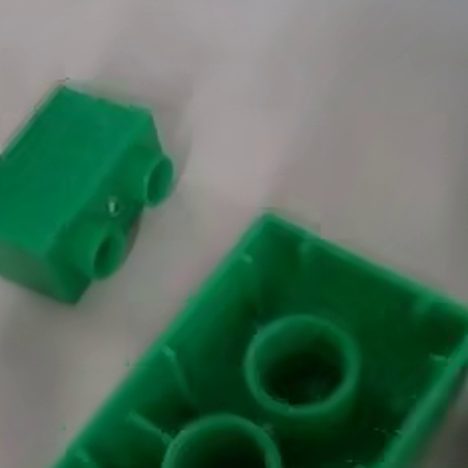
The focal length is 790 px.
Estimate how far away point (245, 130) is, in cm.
14.1
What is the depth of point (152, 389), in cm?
9.6
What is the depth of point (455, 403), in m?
0.103
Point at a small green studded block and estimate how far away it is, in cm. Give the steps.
Location: (54, 210)
Edges: (3, 276), (143, 110)
Size in the image = sqrt((143 - 3)^2 + (276 - 110)^2) = 217 px
Real size: about 3.5 cm
Depth = focal length * real size / size in the image = 790 * 3.5 / 217 = 12.7 cm
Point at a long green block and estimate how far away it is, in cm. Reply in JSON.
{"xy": [265, 359], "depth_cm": 10.0}
